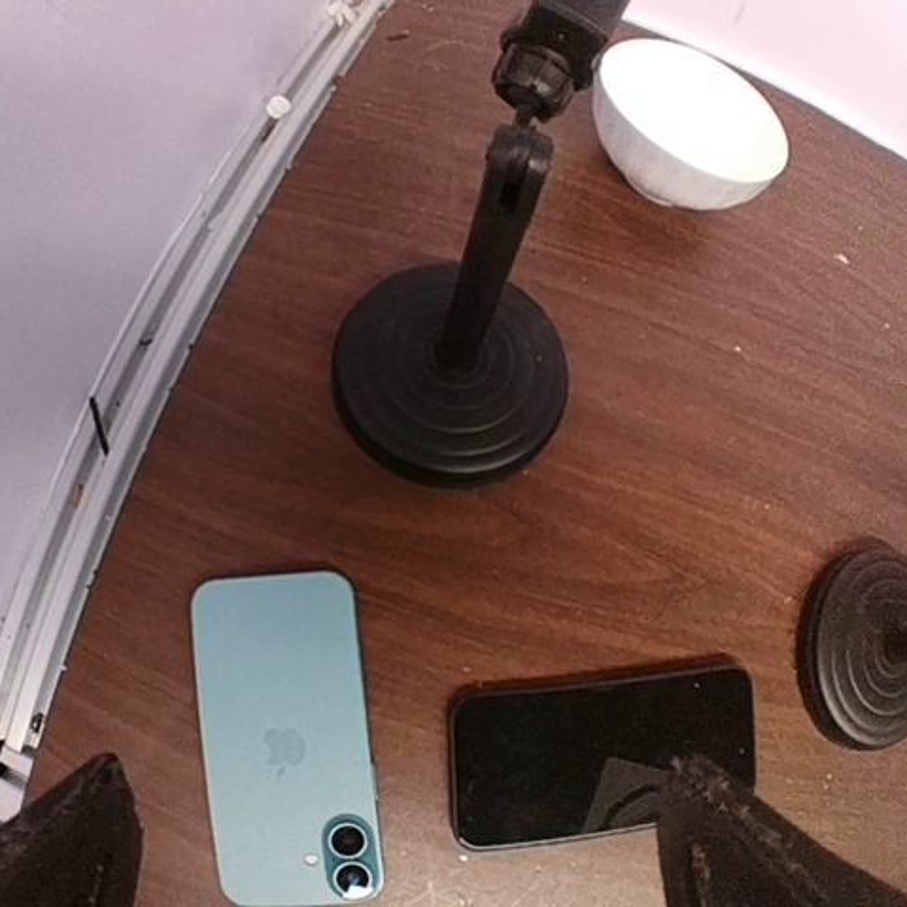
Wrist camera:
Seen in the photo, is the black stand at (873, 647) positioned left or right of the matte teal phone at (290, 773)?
right

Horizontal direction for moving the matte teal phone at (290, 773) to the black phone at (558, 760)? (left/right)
right

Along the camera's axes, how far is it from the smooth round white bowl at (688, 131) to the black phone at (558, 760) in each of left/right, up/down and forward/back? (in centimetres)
left by 10.8, down by 33.0 and back by 7.1

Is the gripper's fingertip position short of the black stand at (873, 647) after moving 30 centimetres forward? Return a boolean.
false

